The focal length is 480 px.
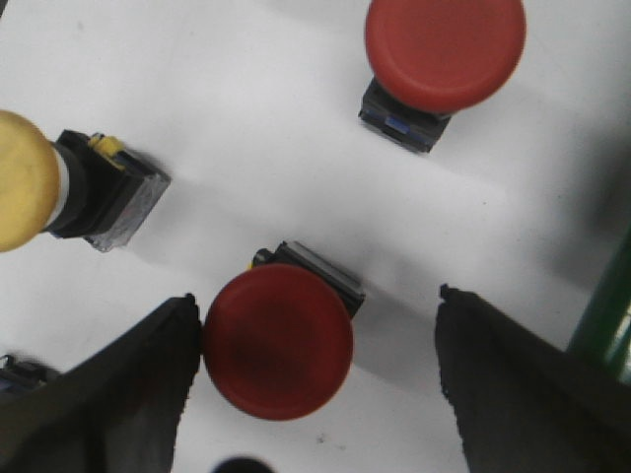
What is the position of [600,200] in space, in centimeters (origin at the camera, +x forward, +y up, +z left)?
(18.5, 0.5, -10.8)

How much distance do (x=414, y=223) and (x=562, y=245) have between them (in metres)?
0.06

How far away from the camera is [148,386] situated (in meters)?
0.09

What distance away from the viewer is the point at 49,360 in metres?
0.21

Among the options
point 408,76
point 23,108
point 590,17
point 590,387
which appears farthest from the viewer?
point 23,108

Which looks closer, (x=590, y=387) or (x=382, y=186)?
(x=590, y=387)

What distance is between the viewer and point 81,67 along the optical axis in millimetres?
205

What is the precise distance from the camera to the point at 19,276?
20.7 cm

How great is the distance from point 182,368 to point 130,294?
10.1cm

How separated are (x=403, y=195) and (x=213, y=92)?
88 millimetres

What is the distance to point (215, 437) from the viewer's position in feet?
0.65

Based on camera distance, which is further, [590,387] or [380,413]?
[380,413]

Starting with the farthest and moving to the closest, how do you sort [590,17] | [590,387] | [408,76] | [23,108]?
1. [23,108]
2. [590,17]
3. [408,76]
4. [590,387]

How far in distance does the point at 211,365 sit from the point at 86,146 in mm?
90

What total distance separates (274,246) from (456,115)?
8.9cm

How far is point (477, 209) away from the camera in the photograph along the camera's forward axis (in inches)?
7.44

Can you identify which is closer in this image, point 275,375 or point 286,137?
point 275,375

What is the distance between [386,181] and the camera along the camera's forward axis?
192mm

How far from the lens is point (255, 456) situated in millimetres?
197

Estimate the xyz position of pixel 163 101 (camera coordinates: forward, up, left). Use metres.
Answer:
(0.201, 0.047, 0.064)

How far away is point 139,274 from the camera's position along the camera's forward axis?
20.2cm

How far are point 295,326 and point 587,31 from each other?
6.31 inches

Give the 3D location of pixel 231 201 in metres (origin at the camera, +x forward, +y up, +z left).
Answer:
(0.198, 0.005, 0.035)
